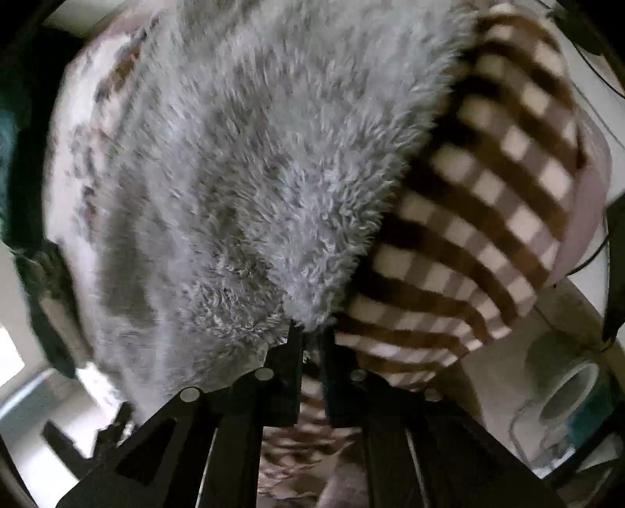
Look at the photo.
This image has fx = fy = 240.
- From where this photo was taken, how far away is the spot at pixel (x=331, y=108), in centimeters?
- Roughly 7.7 cm.
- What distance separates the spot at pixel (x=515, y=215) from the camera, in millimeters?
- Roughly 78 mm.
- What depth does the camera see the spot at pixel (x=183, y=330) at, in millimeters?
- Somewhere near 129 mm.
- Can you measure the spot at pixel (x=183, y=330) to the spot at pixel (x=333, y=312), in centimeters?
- Best guess: 9.3 cm.
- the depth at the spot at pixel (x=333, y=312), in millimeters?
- About 107 mm.
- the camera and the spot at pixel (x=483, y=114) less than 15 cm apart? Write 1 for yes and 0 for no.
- 1
